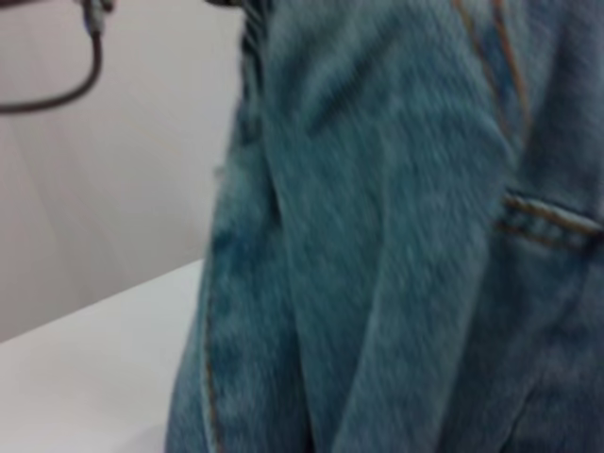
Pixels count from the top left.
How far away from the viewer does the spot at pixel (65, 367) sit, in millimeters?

~552 millimeters

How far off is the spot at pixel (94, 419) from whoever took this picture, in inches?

~18.2 inches

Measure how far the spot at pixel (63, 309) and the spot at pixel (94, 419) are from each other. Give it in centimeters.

~123.7 centimeters

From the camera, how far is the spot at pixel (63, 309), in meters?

~1.590 meters

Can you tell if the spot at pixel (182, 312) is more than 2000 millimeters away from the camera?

no

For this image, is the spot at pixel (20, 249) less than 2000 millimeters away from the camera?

yes

